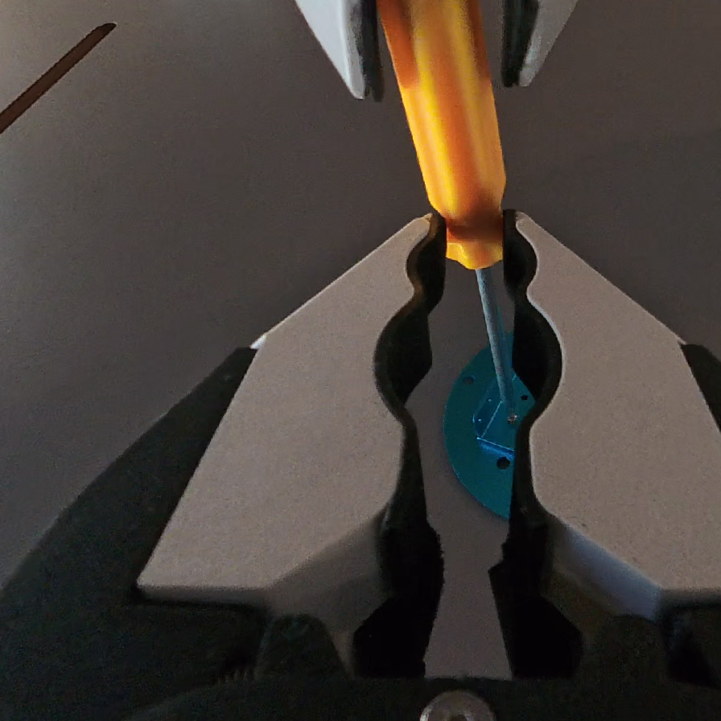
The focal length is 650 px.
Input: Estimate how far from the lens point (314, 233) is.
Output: 312 mm
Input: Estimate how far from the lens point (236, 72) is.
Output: 441 mm
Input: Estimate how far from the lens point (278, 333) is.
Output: 103 mm
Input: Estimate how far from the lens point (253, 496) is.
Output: 79 mm
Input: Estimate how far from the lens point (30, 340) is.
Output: 320 mm
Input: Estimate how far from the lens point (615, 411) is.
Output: 81 mm
